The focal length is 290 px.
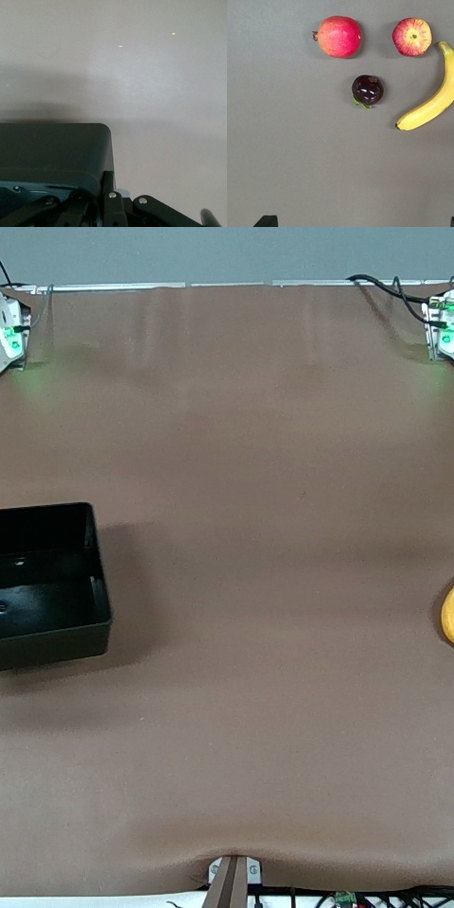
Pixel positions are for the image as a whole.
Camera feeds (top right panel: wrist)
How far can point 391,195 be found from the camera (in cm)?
64.0

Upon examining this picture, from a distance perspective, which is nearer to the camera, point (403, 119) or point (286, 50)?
point (403, 119)

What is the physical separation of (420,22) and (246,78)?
0.369 meters

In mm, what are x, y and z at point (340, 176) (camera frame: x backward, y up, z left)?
(-651, -140, -1)

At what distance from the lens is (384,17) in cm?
56.5

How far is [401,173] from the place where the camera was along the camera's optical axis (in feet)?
2.052

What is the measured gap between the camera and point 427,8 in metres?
0.547

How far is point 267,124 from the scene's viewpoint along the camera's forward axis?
2.140ft

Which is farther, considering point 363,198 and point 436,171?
point 363,198

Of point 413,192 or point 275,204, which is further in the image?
point 275,204

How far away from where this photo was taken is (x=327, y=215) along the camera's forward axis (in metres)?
0.676

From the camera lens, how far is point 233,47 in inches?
24.73

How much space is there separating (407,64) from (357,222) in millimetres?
373

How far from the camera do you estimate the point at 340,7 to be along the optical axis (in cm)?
57.5

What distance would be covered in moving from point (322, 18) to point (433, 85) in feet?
0.840

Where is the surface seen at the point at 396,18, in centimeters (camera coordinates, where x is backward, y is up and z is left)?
(-56.1, 18.4, -10.9)

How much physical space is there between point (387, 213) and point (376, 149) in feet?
0.507
